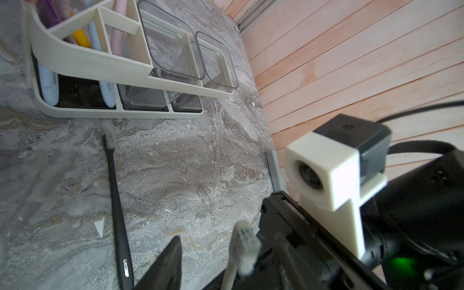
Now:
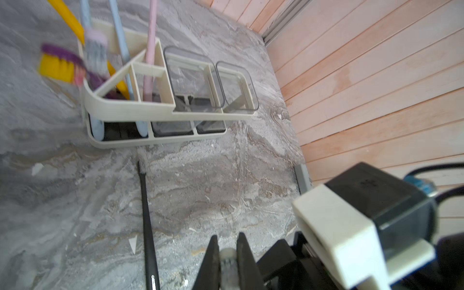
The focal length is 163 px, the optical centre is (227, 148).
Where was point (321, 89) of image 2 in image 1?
[290, 81]
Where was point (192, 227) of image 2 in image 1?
[167, 208]
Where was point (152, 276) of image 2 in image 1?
[124, 260]
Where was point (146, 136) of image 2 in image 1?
[114, 107]
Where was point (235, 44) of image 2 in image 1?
[211, 25]
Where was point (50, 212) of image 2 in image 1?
out of view
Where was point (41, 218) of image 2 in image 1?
out of view
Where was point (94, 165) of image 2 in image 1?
[46, 136]
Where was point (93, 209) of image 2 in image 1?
[46, 188]
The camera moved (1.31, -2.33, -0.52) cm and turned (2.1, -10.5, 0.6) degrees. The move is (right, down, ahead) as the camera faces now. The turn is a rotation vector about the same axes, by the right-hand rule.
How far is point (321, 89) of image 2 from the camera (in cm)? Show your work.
Match in image 1: (290, 81)
Lens distortion: small
With the camera's turn undone = (290, 81) rotated by (-2.1, 10.5, -0.6) degrees = (325, 81)
Disparity in y = 81 - 89 = -8 px, too small to triangulate
Estimated depth ≈ 56.6 cm
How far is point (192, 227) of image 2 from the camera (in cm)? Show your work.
Match in image 1: (167, 208)
Lens distortion: small, but non-square pixels can throw off triangulation
Estimated depth ≈ 26.0 cm
